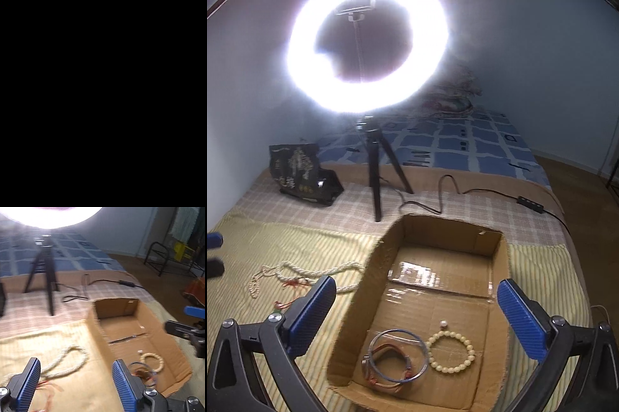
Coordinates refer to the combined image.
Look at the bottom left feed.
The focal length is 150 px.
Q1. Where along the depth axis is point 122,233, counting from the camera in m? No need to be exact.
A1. 1.9

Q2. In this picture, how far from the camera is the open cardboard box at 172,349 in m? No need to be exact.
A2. 0.4

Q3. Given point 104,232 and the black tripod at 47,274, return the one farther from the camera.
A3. point 104,232

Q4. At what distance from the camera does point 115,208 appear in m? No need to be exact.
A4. 1.6

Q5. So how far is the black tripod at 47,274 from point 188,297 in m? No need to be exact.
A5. 1.7

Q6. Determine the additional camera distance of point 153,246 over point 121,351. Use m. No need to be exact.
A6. 1.7

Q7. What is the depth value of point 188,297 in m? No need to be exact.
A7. 1.6

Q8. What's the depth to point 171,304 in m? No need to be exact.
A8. 1.4

